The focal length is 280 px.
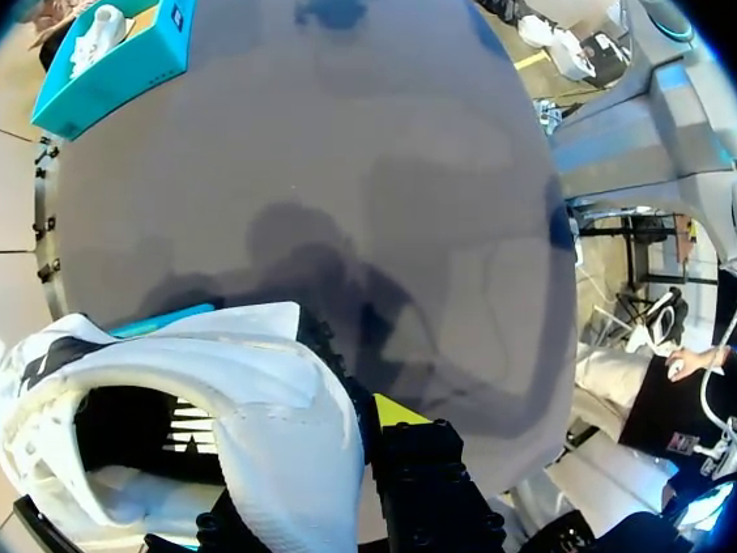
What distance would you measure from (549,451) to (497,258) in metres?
0.535

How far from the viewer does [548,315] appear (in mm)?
437

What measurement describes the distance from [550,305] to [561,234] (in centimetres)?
13.7

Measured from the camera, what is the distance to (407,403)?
0.392m

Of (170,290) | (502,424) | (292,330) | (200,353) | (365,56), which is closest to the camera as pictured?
(200,353)

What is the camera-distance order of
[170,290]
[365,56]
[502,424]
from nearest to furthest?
[170,290] → [365,56] → [502,424]

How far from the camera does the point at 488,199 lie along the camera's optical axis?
0.401 m

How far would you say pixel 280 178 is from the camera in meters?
0.343

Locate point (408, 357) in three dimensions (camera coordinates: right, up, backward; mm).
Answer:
(59, -117, -388)

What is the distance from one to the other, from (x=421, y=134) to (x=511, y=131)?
19.2 centimetres

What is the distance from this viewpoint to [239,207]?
1.100ft

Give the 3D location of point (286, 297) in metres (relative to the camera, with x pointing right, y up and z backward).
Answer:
(-0.107, -0.027, -0.353)

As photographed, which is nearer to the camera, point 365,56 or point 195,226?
point 195,226

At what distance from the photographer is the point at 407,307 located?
0.384 meters

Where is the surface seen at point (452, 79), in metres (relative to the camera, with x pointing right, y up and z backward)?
(0.155, 0.352, -0.384)

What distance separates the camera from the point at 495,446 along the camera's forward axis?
1.435ft

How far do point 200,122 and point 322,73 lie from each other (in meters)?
0.201

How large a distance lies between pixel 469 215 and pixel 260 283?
12.52 inches

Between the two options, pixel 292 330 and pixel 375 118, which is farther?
pixel 375 118

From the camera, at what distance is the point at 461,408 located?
0.412 m

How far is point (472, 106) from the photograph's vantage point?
39.2 centimetres

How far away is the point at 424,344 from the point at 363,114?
0.351 metres

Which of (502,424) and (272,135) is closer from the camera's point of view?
(272,135)
